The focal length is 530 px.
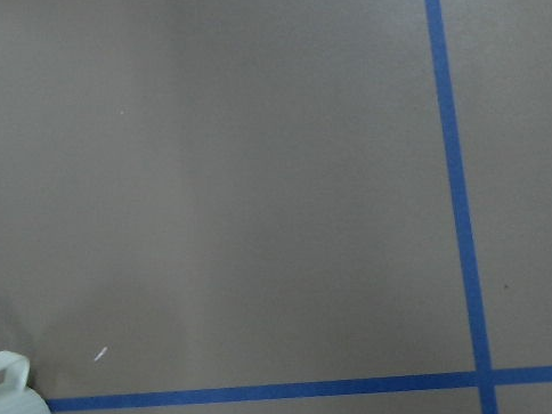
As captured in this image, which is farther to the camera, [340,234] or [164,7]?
[164,7]

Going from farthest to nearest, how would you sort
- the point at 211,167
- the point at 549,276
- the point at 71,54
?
1. the point at 71,54
2. the point at 211,167
3. the point at 549,276

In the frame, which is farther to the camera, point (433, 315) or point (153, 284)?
point (153, 284)

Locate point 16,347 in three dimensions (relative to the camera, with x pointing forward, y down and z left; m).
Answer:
(0.422, 0.111, 0.206)

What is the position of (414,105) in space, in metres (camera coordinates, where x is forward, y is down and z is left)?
(0.358, -0.069, -0.095)

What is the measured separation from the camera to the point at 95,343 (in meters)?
0.405

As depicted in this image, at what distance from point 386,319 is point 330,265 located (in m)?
0.052

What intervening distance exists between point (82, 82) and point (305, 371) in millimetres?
279

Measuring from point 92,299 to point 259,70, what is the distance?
0.706 feet

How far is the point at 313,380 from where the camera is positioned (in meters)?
0.366

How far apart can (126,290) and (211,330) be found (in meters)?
0.074

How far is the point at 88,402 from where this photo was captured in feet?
1.328

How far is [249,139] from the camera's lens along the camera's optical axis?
1.261 ft

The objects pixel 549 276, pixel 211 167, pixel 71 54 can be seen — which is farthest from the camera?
pixel 71 54

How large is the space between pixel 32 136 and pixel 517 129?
0.364 meters

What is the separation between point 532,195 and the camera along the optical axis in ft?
1.111

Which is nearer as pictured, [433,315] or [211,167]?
[433,315]

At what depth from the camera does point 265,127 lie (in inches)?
15.04

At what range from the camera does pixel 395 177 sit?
0.359 meters

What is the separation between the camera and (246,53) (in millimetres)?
388

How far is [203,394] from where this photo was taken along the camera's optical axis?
38.4 centimetres

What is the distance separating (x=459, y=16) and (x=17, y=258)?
379 millimetres

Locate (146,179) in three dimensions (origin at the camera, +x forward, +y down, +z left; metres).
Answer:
(0.402, -0.021, 0.099)
